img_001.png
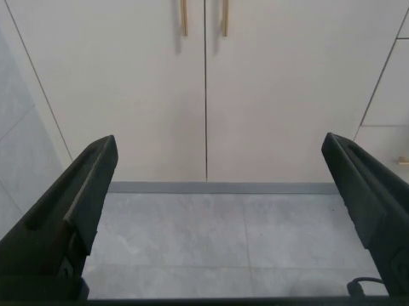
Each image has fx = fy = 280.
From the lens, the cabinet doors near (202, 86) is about 702 mm away.
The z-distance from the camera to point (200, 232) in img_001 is 912 mm.
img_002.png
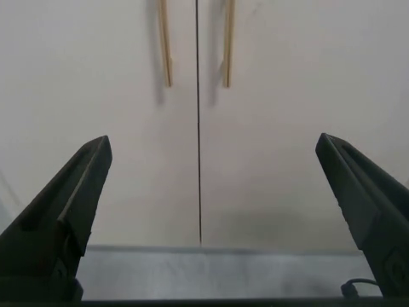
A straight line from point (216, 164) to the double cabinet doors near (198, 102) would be 137 mm long.
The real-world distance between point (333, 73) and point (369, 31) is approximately 65 mm.
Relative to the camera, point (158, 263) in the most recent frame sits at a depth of 806 mm.
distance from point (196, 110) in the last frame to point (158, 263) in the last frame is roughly 552 mm
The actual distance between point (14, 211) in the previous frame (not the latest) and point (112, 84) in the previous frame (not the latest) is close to 388 mm.
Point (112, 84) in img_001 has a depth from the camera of 697 mm.
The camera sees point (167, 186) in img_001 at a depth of 1003 mm.
